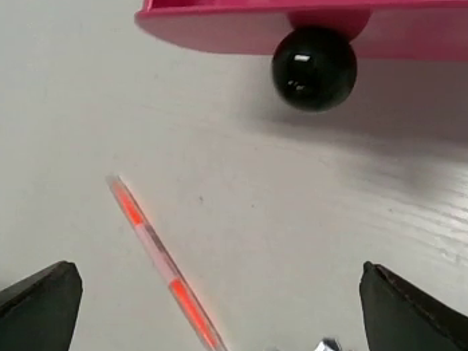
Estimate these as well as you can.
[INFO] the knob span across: 1 in
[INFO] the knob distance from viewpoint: 7 in
